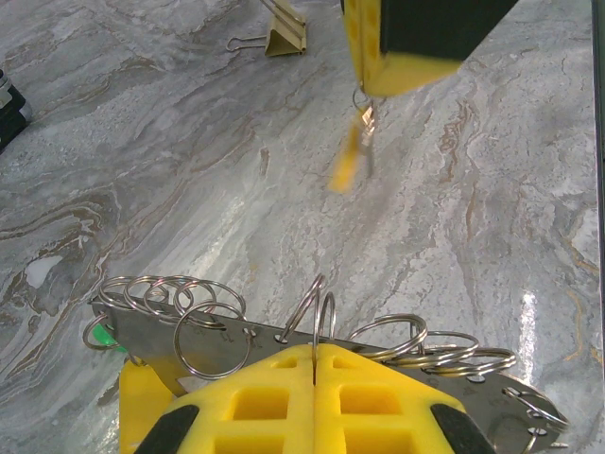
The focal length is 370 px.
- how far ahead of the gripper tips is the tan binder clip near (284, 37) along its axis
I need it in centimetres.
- 25.9 cm.
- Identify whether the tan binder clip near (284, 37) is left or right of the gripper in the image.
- Left.
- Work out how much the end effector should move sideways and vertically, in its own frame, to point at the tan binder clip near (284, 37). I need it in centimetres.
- Left: 2.3 cm; up: 8.2 cm.
